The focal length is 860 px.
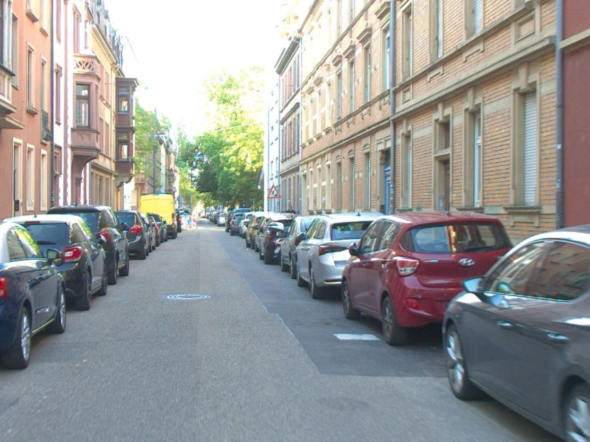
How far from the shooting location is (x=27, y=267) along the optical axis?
8.49m

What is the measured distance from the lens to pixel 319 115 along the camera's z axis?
43.5m

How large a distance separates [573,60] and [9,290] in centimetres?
999

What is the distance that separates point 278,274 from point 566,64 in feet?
30.2

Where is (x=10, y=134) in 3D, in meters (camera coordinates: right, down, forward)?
(-9.04, -2.62, 26.62)

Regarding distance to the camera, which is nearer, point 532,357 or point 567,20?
point 532,357

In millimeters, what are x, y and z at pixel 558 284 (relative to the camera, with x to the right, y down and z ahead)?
(1660, 384, 5576)

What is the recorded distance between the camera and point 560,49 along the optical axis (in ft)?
47.2

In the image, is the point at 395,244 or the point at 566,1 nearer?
the point at 395,244

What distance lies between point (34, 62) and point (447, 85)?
16408 mm

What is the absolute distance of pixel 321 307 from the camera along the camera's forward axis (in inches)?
536

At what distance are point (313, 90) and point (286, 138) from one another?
15.2 meters

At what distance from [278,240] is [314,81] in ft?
66.8

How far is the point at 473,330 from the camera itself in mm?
7056

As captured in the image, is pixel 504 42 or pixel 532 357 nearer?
pixel 532 357

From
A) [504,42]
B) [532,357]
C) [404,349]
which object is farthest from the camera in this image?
[504,42]

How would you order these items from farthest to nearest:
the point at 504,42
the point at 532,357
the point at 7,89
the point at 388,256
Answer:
the point at 7,89 > the point at 504,42 > the point at 388,256 > the point at 532,357

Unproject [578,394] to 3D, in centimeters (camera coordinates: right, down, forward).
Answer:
(164, 96, 515)

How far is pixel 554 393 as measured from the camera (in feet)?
18.0

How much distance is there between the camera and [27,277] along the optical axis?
858cm

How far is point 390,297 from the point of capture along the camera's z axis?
33.9ft

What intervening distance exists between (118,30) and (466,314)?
58683 millimetres

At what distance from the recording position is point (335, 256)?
1471 centimetres
